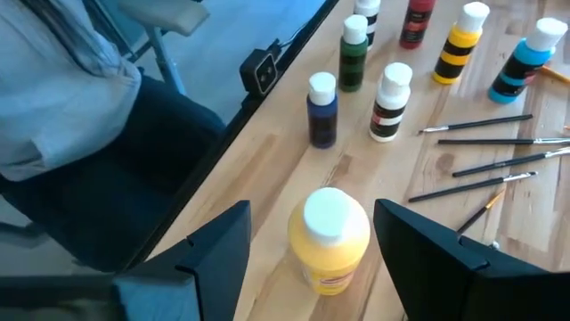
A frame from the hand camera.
### Suppose a light puff of air blows the white cap at (550, 29) slightly toward the camera's left. Do the white cap at (550, 29) and the white-capped bottle at (394, 92) end up further apart or closer together?
Closer together

### Scanning this photo from bottom to top, which of the yellow bottle at (329, 224) or the white-capped bottle at (394, 92) do you reach last?
The white-capped bottle

### Which direction, right or left as seen by the camera, moves the yellow bottle at (329, 224) horizontally farther from the white cap at (550, 29)?
Left

